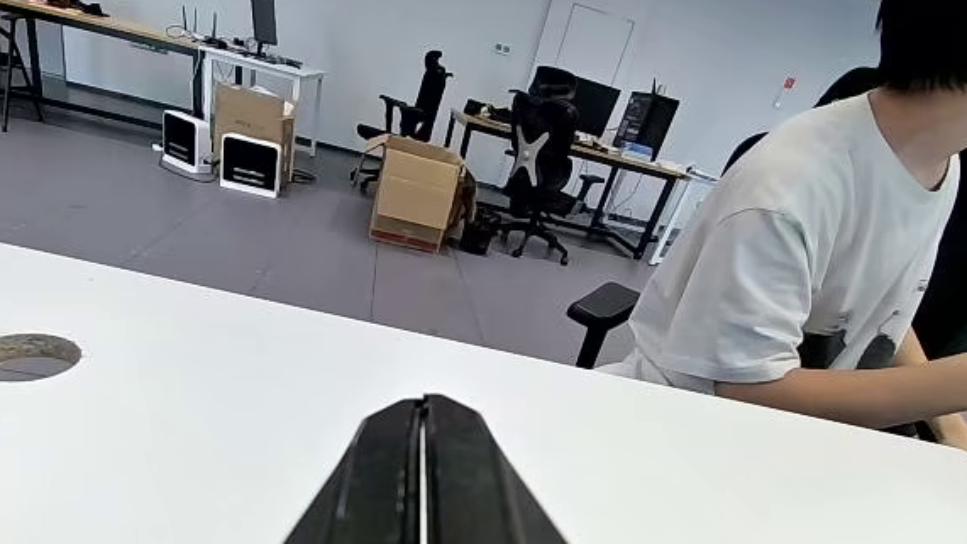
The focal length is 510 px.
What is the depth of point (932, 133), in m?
0.596
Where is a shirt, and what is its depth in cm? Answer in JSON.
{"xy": [801, 266], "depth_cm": 59.4}
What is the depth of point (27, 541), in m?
0.202
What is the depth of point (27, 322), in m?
0.315
